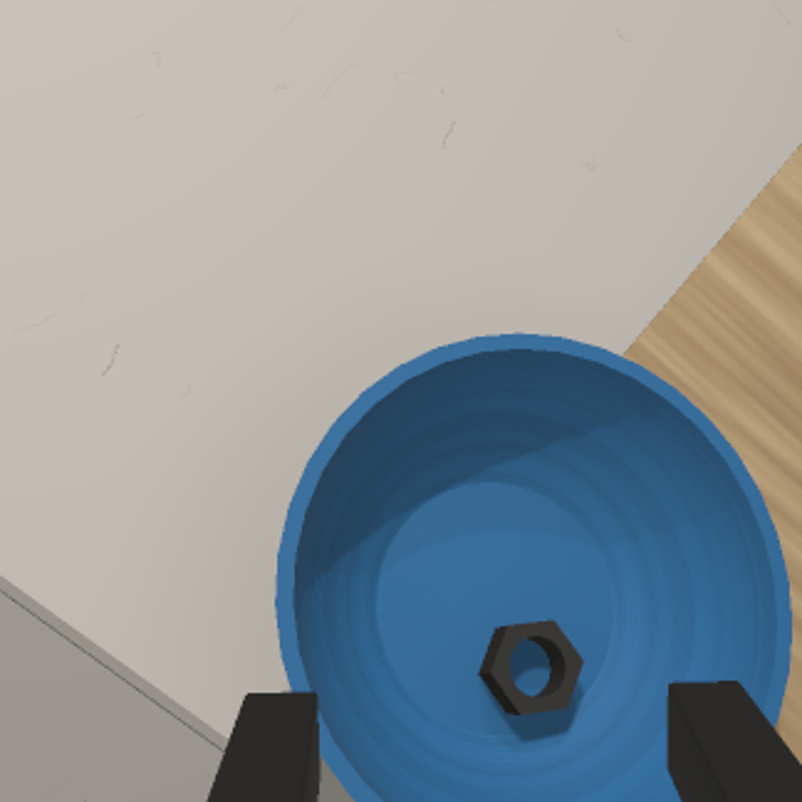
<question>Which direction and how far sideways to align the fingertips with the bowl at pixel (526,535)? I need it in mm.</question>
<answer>right by 16</answer>
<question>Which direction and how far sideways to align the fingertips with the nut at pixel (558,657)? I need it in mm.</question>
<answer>right by 21</answer>
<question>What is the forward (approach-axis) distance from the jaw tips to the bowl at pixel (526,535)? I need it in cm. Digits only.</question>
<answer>10.2</answer>
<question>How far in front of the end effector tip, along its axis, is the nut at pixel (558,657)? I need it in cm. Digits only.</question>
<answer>8.6</answer>
